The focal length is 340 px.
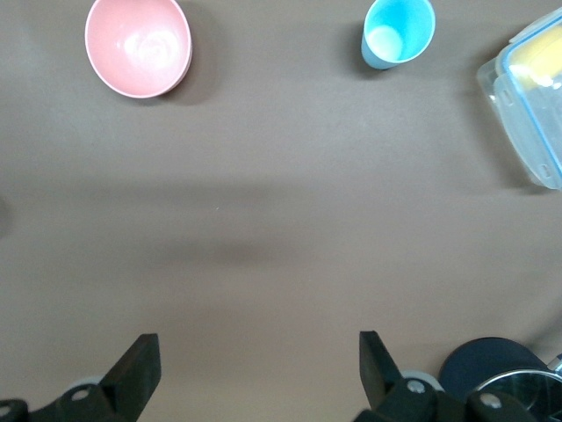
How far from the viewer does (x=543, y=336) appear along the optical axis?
0.517m

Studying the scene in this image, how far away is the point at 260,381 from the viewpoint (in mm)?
558

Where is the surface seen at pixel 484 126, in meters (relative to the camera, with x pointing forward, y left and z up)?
(0.463, -0.276, 0.118)

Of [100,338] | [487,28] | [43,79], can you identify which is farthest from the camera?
[100,338]

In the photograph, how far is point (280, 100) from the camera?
47.2 cm

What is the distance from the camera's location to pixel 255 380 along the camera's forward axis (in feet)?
1.833

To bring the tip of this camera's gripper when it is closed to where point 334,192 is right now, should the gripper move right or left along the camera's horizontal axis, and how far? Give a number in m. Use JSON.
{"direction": "right", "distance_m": 0.084}

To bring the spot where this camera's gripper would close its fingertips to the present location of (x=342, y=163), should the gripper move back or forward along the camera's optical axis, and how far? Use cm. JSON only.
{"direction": "forward", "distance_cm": 32.0}

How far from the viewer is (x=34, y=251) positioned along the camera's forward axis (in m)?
0.536

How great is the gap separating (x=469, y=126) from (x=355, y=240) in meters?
0.223

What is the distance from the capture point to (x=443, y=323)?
0.521 metres

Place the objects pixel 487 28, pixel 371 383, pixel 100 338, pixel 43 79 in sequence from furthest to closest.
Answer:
1. pixel 100 338
2. pixel 43 79
3. pixel 487 28
4. pixel 371 383

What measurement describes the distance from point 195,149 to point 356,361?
415 mm

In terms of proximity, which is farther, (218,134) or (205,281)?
(205,281)

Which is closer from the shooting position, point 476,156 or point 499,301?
point 476,156

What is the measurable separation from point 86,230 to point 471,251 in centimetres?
58.4

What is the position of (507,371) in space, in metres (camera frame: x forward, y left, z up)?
(0.441, -0.295, -0.208)

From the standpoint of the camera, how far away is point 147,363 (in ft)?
0.445

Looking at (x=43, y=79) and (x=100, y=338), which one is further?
(x=100, y=338)

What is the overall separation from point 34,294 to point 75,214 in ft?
0.524

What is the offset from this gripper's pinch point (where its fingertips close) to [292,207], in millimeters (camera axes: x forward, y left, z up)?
(335, -25, 66)

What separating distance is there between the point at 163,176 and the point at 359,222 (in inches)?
11.67

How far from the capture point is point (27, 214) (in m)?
0.524

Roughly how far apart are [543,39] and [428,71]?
0.122 metres

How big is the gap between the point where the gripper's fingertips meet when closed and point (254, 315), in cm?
38.7

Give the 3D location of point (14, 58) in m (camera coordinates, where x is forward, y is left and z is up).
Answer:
(0.482, 0.384, 0.220)

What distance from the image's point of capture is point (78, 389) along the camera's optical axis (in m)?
0.105
